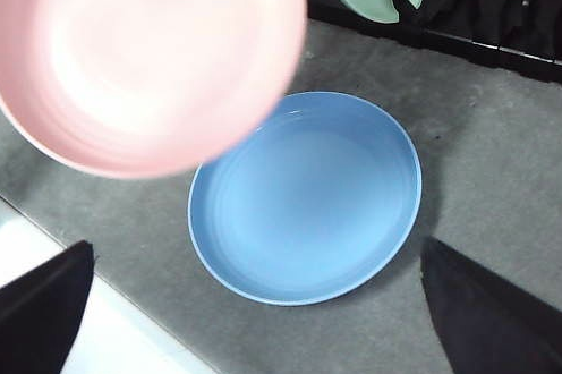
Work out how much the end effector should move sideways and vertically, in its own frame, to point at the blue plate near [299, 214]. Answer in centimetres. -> Right 3.5 centimetres, down 14.5 centimetres.
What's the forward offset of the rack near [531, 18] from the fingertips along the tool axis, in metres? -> 0.307 metres.
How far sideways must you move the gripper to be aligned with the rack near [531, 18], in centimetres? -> Right 21.7 centimetres.
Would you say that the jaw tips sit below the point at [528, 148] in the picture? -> Yes.
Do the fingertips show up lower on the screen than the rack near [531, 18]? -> Yes.
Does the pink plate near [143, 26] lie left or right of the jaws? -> Left.
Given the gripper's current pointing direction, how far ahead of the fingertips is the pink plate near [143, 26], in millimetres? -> 241 millimetres.
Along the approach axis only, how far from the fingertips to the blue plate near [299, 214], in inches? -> 10.6 inches.
